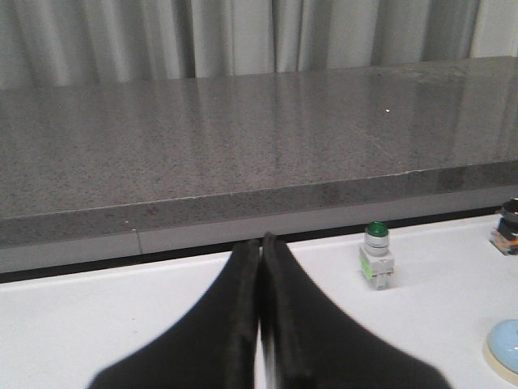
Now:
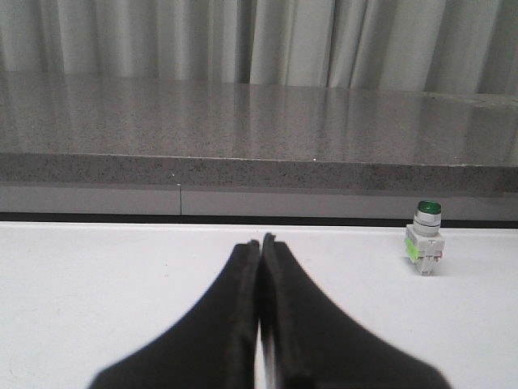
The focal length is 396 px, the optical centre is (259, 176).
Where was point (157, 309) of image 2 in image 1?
hidden
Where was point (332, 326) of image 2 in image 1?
on the gripper
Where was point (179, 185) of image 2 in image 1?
[134, 230]
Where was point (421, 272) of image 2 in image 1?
[377, 287]
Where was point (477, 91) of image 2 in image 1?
[422, 56]
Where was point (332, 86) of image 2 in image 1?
[280, 70]
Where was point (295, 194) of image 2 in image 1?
[251, 220]
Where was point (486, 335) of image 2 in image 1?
[434, 350]
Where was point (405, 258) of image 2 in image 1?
[360, 272]
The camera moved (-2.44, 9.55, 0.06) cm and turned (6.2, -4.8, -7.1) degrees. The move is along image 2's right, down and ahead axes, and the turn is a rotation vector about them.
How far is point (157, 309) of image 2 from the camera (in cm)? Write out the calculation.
Same point in image 1: hidden, so can't triangulate
Estimated depth ≈ 38.3 cm
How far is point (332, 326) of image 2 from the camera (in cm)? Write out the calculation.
Same point in image 1: it moves with the camera, so can't triangulate
Estimated depth ≈ 7.4 cm
